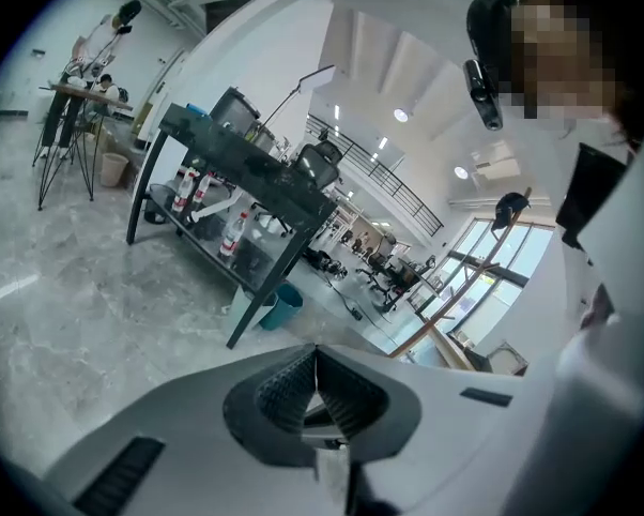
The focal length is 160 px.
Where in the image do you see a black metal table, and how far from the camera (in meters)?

[251, 182], 0.5 metres

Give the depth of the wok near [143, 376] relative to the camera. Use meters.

I don't see the wok anywhere in the frame.

